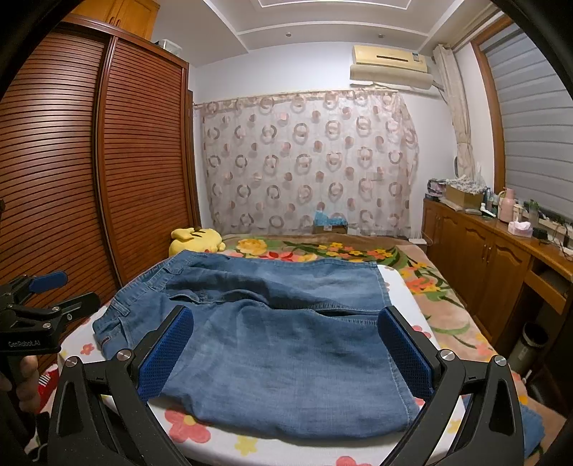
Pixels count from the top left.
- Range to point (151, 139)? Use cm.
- About 96 cm.
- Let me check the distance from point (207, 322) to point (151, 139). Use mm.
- About 1131 mm.
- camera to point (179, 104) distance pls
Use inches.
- About 44 in.
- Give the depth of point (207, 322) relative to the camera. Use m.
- About 0.31 m.
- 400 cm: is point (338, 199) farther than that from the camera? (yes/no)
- No.
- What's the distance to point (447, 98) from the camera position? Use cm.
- About 127 cm.
